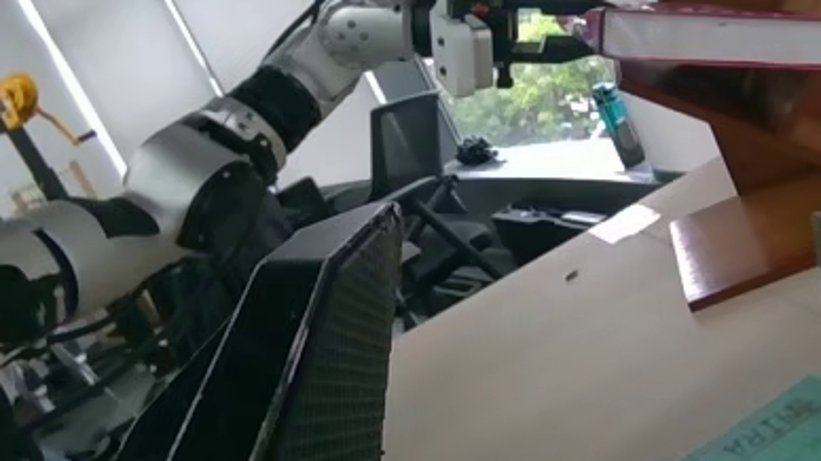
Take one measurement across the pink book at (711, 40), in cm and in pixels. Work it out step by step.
Actual size ≈ 3.5 cm
Opposite edges: (710, 63), (714, 6)
Apparent size = √((714 − 710)² + (63 − 6)²) = 57 px
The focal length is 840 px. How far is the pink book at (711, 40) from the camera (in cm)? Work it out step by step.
Depth = focal length × actual size / apparent size = 840 × 3.5 / 57 = 51.6 cm
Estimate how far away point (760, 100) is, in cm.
61.5
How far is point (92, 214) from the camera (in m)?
0.485
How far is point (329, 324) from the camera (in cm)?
7.2
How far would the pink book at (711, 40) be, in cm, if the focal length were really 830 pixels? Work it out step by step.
Depth = focal length × actual size / apparent size = 830 × 3.5 / 57 = 51.0 cm
